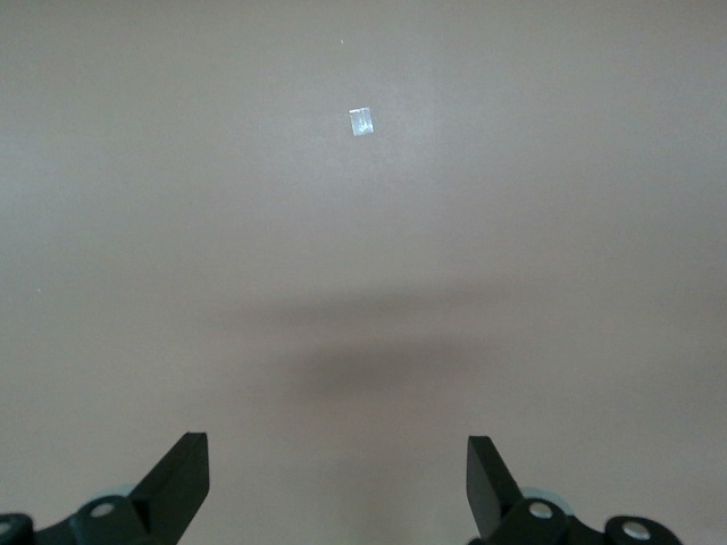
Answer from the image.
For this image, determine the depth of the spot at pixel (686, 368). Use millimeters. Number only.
563
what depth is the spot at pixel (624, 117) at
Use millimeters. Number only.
512
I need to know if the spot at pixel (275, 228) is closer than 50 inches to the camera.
Yes.
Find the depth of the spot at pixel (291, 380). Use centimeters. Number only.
58.2
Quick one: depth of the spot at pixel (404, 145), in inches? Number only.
20.7
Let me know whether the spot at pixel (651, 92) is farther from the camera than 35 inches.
No.
